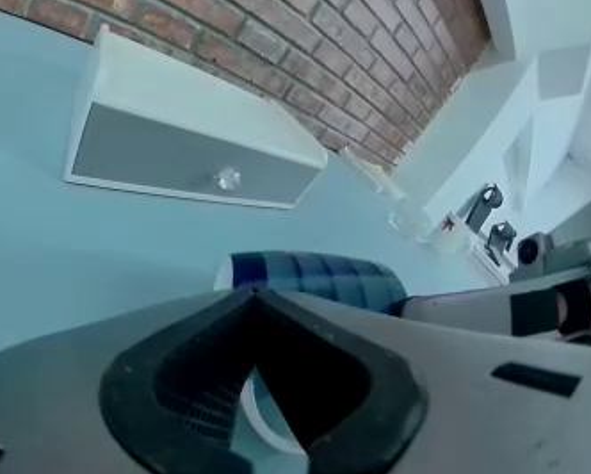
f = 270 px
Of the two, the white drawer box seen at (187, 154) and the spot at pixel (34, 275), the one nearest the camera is the spot at pixel (34, 275).
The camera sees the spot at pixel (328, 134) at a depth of 28.7 inches.
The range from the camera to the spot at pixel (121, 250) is 5.8 inches.
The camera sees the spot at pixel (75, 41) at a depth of 10.0 inches.
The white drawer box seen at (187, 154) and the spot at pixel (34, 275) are 5.0 inches apart.
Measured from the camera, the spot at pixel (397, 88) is 28.5 inches away.
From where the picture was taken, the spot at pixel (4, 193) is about 4.1 inches away.
